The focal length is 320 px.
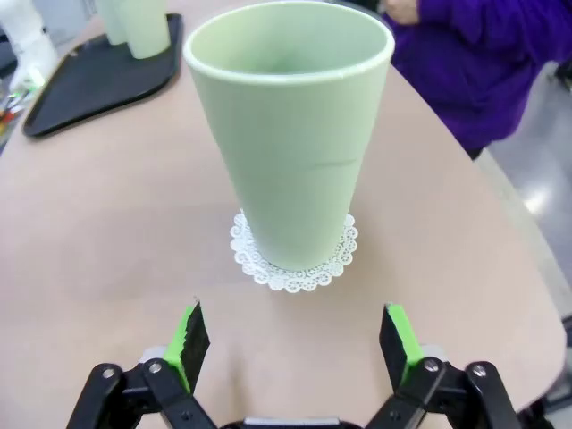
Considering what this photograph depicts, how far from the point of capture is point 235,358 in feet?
0.653

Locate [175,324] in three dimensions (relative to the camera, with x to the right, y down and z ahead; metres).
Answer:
(-0.082, 0.072, 0.213)

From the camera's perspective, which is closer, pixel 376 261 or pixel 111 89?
pixel 376 261

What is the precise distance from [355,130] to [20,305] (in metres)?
0.315

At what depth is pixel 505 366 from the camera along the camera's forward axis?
0.586 feet

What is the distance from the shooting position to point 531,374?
0.561 feet

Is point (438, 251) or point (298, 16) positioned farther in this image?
point (438, 251)

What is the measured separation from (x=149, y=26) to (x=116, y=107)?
151 millimetres

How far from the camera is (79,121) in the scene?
0.361 metres

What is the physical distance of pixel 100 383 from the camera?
0.079m

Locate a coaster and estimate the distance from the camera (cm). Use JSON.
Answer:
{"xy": [248, 256], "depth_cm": 24.0}

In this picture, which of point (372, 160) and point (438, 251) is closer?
point (438, 251)

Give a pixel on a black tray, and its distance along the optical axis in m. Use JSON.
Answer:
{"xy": [90, 86], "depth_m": 0.406}

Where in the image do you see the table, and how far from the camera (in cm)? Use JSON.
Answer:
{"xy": [107, 233], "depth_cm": 25.8}

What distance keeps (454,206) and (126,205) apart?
0.969 feet

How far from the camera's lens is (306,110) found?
0.338 feet

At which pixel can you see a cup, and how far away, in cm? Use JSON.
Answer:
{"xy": [290, 142], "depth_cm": 11.6}

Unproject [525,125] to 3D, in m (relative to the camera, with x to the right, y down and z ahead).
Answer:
(1.593, -0.662, 1.727)

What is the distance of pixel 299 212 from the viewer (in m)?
0.162

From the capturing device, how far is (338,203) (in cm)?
16.8

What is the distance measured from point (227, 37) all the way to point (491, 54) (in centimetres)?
47.9
